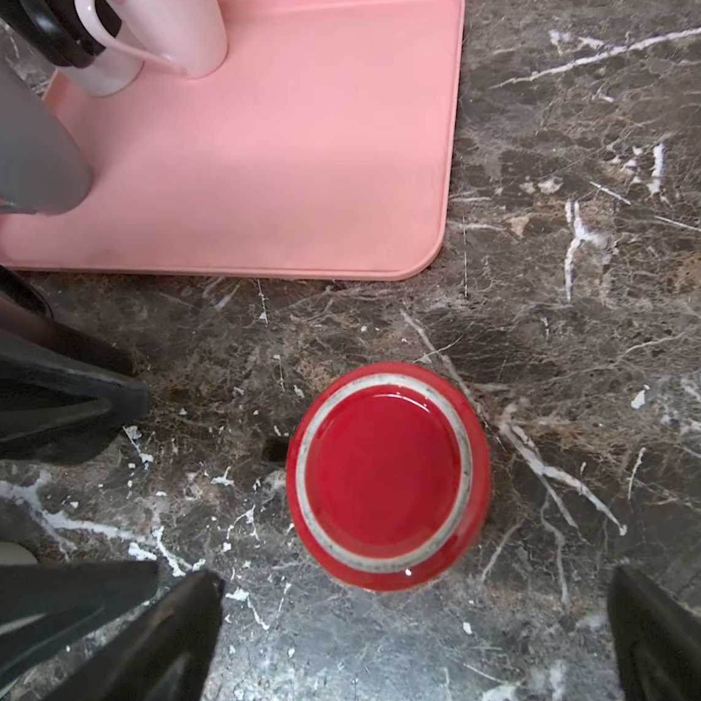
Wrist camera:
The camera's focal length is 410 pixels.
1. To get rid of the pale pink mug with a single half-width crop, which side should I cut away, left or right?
left
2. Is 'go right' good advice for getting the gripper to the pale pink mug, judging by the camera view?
no
